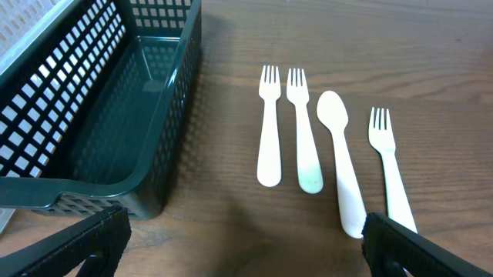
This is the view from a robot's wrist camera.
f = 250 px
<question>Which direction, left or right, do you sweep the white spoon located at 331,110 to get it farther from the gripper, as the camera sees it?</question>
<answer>Right</answer>
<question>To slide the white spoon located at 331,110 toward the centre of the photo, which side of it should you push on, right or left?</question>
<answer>Right</answer>
